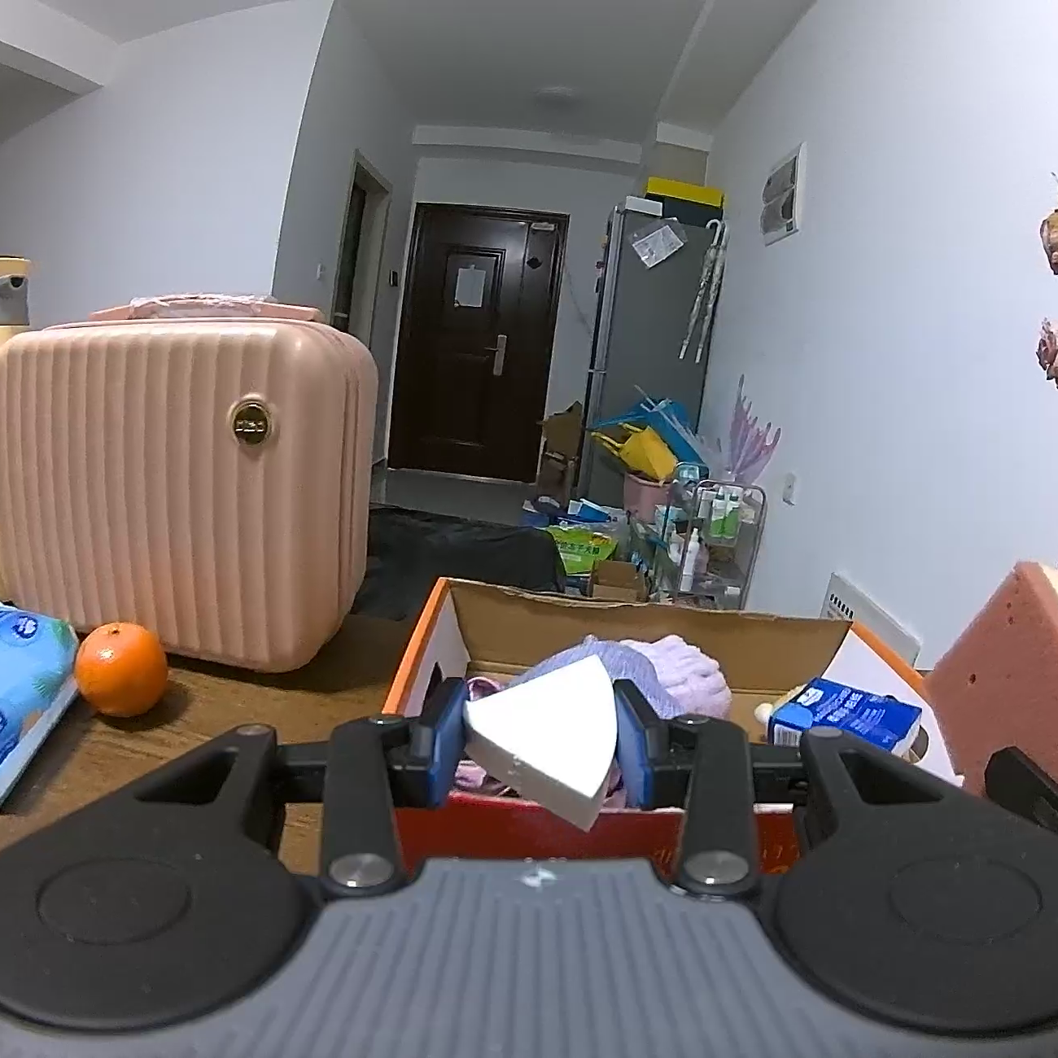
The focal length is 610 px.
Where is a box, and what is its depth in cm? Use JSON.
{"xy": [618, 582], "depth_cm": 225.0}
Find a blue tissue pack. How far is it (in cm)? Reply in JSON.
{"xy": [885, 721], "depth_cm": 27.7}
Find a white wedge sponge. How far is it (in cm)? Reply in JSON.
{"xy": [546, 736], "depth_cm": 12.7}
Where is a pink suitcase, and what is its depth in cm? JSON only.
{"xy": [180, 472], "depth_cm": 33.3}
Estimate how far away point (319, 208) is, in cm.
255.9
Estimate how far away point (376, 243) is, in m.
3.651
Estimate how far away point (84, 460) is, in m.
0.326
